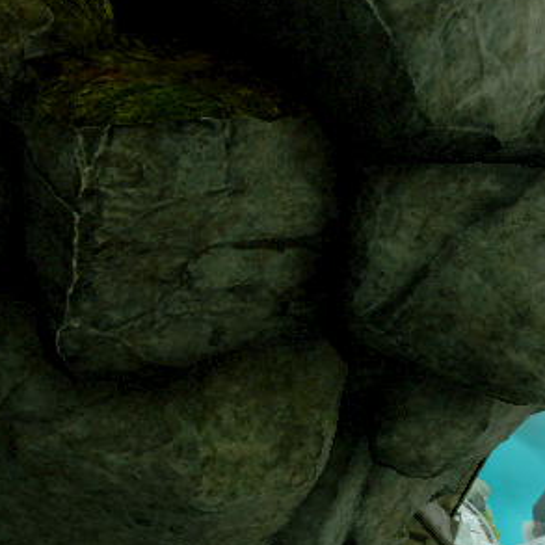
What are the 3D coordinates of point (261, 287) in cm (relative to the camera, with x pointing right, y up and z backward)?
(-5, -11, -436)

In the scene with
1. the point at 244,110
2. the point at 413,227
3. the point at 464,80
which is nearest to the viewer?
the point at 464,80

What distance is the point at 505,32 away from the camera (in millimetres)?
2795

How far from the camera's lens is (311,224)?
4.07 metres

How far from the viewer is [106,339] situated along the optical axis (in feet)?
13.4

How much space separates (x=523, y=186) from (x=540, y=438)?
65223mm

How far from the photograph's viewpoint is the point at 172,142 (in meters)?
3.21

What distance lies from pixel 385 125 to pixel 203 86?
1.04 m

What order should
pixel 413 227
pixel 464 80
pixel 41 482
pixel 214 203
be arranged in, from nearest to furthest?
1. pixel 464 80
2. pixel 214 203
3. pixel 413 227
4. pixel 41 482

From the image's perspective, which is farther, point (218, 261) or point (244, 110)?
point (218, 261)

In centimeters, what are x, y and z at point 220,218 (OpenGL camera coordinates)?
(-28, 32, -372)

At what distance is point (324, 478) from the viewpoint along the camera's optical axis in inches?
271

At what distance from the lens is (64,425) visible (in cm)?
456

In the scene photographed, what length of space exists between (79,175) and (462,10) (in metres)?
1.99

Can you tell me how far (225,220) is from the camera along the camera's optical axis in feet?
12.3

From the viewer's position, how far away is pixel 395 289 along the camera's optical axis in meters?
4.28

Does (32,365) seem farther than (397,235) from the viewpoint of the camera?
Yes

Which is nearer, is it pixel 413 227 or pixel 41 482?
pixel 413 227

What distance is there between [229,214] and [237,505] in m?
2.60

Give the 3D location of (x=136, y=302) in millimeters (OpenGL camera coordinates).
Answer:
(-804, -190, -3977)

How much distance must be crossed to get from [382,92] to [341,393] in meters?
2.96

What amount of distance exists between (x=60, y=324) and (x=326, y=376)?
2.13 meters

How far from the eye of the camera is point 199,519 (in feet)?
16.8
